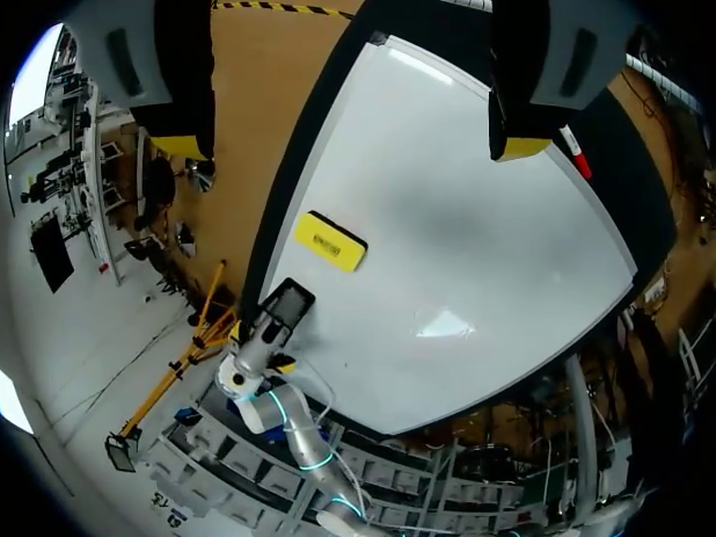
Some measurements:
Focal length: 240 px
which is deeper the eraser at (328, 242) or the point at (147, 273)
point at (147, 273)
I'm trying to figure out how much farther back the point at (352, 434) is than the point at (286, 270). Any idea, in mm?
1417
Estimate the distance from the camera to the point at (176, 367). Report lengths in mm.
1310
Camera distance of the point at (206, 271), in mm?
1950
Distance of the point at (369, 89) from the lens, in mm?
251
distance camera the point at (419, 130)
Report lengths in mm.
262
